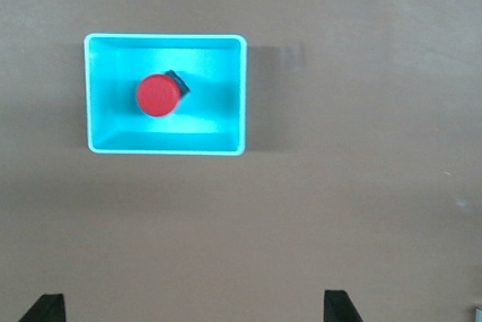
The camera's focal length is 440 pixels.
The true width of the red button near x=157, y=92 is 38 mm.
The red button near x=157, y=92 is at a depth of 386 mm.
